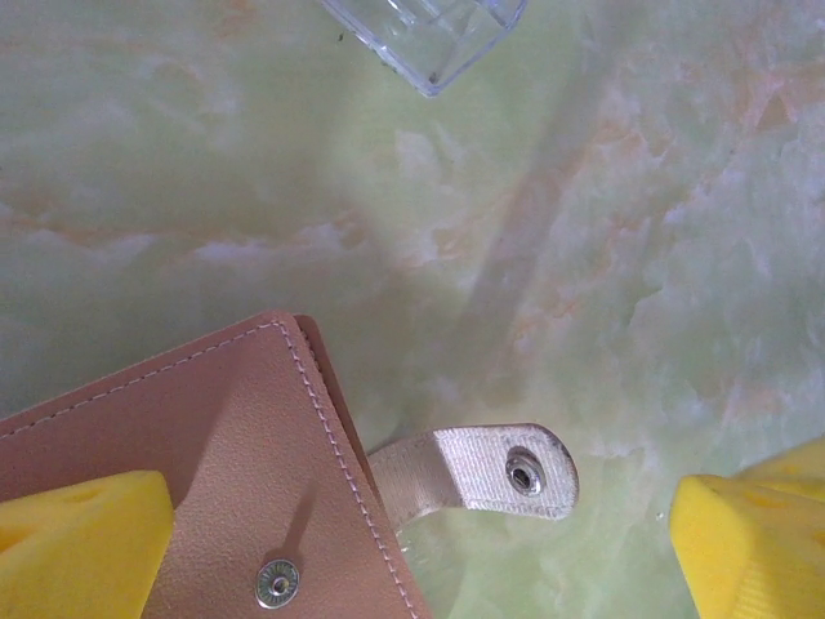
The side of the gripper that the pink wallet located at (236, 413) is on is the left.
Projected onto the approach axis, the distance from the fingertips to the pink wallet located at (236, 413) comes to 1 centimeter.
